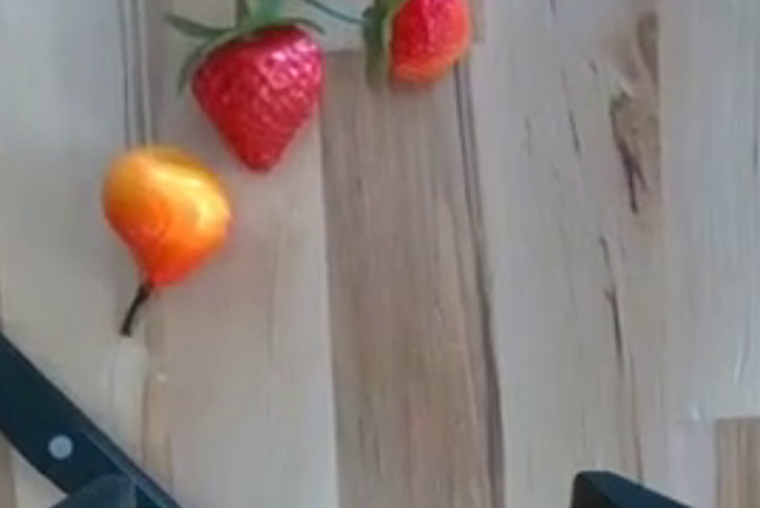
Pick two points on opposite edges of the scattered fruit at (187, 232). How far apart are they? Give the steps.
True size ≈ 2.5 cm
Opposite edges: (125, 241), (229, 227)
Size in the image = sqrt((229 - 125)^2 + (241 - 227)^2) = 105 px
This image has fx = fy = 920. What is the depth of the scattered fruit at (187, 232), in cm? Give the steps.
Depth = focal length * true size / size in the image = 920 * 2.5 / 105 = 21.9 cm
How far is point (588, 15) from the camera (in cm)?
23.4
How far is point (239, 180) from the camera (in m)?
0.240
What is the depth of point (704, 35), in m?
0.233
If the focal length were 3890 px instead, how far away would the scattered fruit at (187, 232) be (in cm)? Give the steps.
Depth = focal length * true size / size in the image = 3890 * 2.5 / 105 = 92.6 cm
